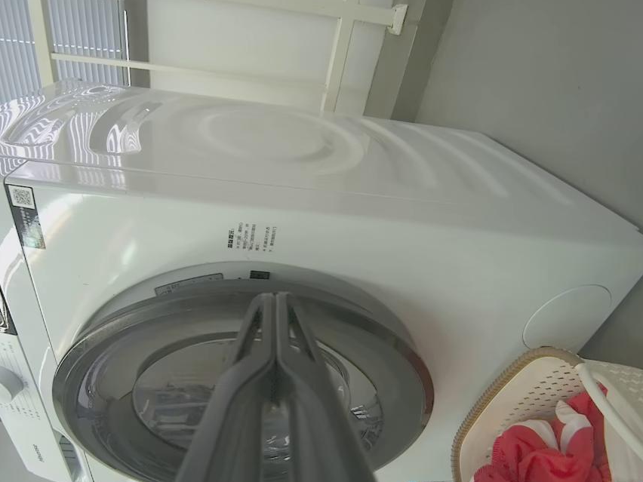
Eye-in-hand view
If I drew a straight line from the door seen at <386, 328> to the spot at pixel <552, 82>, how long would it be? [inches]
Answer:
Roughly 21.1 inches in a straight line.
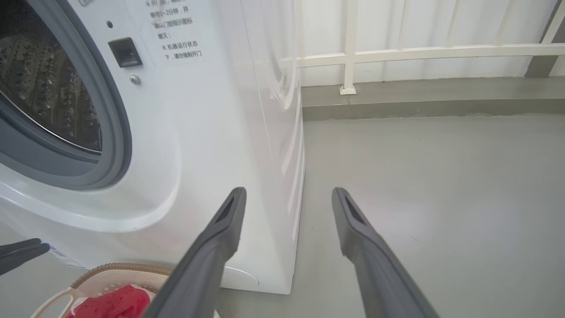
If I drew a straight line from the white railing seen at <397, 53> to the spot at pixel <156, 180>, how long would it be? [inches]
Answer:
Roughly 40.5 inches in a straight line.
